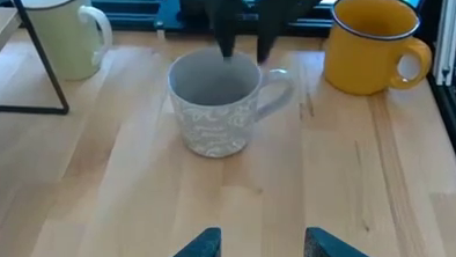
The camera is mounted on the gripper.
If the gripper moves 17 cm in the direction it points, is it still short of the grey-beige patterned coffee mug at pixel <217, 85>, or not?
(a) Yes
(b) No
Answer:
(a) Yes
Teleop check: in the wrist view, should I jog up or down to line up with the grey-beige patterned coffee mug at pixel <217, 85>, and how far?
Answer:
Up: 0.3 cm
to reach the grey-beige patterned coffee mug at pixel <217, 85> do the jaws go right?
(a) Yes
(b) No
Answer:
(b) No
